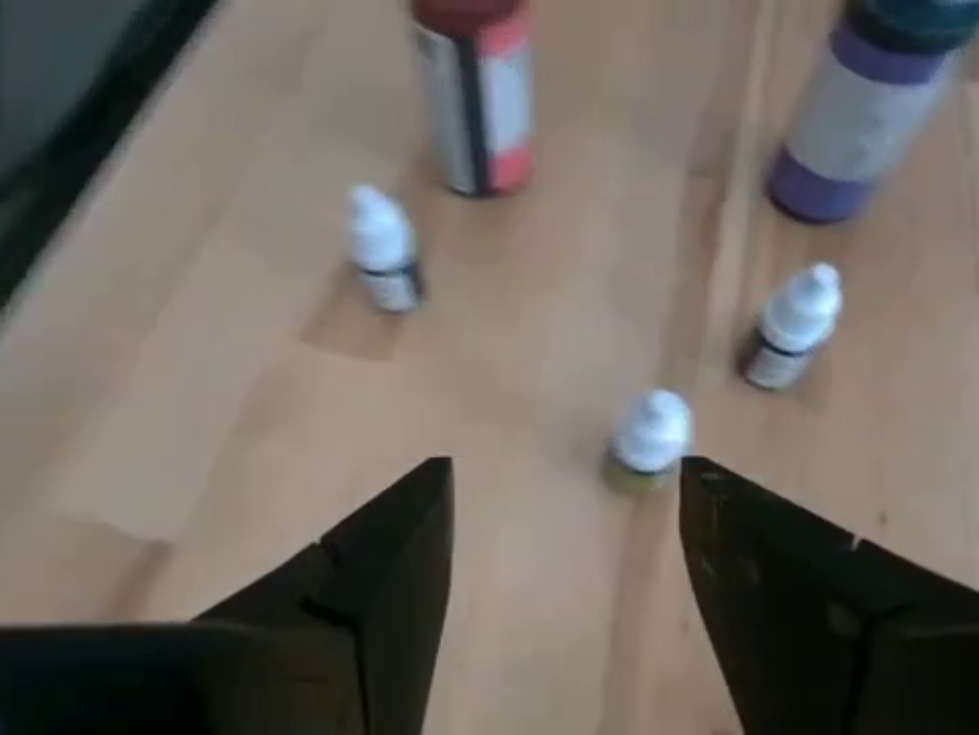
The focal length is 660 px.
Where is the small white-capped bottle at pixel (384, 256) vertically relative to where my hand is pointing, in the wrist camera image? -> 19 millimetres up
What move in the plane perpendicular to the gripper's axis makes the tool tip face the purple bottle at pixel (900, 37) head-on? -> 87 millimetres to the right / 76 millimetres up
Which way, up or down in the wrist camera picture, should the jaws move so they point straight at the red-labelled bottle at pixel (474, 41)? -> up
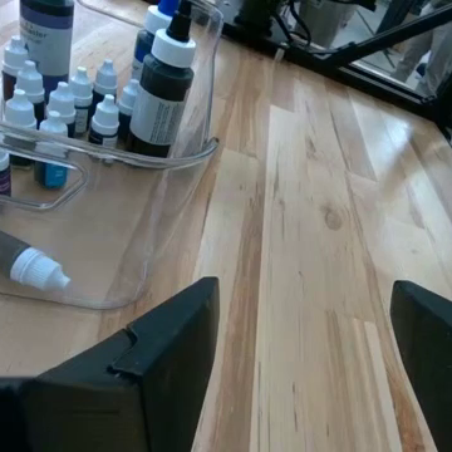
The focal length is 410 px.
Where is the white-capped bottle at pixel (79, 82) vertically relative to where my hand is pointing, in the wrist camera image? -> 56 millimetres up
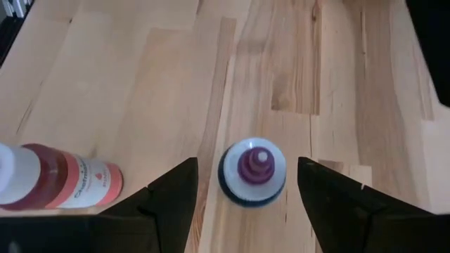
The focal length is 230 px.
Where is the red bottle at pixel (50, 179) vertically relative to where my hand is pointing, in the wrist camera image? -> 10 millimetres down
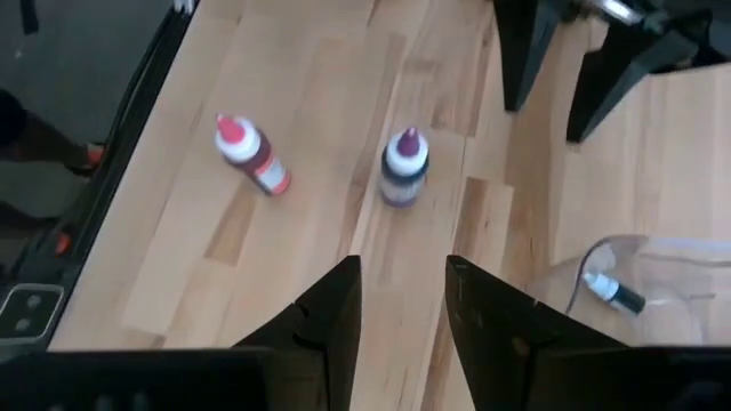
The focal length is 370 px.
Where is the red bottle at pixel (242, 143) vertically relative to where my hand is pointing, in the wrist camera image? -> 8 millimetres up
